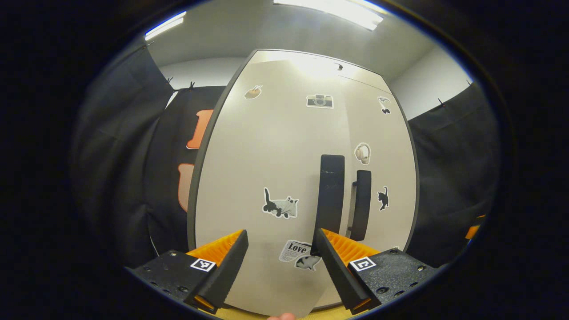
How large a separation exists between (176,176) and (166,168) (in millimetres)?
96

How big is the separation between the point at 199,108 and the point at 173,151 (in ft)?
1.227

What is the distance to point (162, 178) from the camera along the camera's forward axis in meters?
0.614

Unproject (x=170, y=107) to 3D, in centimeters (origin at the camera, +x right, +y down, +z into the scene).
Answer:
(-85.5, -46.7, 74.0)

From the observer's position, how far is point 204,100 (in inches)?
31.83

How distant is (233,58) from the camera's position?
4.226ft

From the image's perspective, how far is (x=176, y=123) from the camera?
2.383ft

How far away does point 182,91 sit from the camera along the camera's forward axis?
32.27 inches

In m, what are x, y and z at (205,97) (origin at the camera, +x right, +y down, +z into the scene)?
(-0.573, -0.539, 0.820)

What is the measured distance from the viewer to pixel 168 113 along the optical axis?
28.42 inches

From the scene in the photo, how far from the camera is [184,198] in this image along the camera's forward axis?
0.634 metres

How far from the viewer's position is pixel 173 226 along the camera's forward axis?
23.04 inches

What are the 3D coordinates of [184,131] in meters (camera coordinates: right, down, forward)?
(-0.627, -0.222, 0.723)

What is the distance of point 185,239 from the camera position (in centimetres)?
60.1

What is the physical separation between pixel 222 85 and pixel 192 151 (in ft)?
2.206

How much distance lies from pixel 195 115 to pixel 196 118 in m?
0.038

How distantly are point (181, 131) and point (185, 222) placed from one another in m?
0.642
